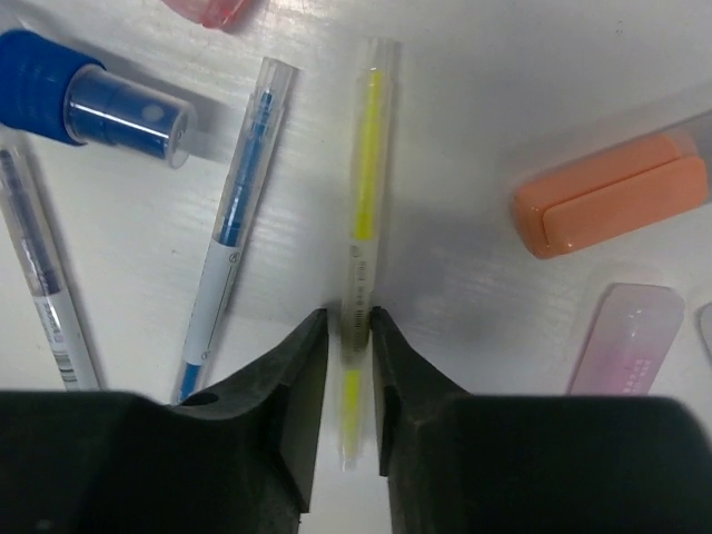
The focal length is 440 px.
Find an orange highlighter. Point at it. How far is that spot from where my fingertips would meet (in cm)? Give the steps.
Where the fingertips would meet: pixel (348, 320), depth ≈ 14.9 cm
Orange highlighter: pixel (636, 184), depth ≈ 11.0 cm
Forward = object depth - fingertip depth = 11.0 - 14.9 = -3.9 cm
Right of the fingertips ≈ 7.5 cm
Down from the fingertips ≈ -3.9 cm
Straight-line distance = √(forward² + right² + down²) = √((-3.9)² + 7.5² + (-3.9)²) = 9.3 cm
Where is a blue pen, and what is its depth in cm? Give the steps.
Location: (265, 108)
Edge pixels: (213, 228), (247, 237)
Size in the image = √((247 - 213)² + (237 - 228)²) = 35 px
True size ≈ 1.0 cm
Depth = focal length × true size / size in the image = 440 × 1.0 / 35 = 12.6 cm
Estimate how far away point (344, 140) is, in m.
0.123
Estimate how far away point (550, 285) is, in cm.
14.2
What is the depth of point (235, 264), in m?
0.140
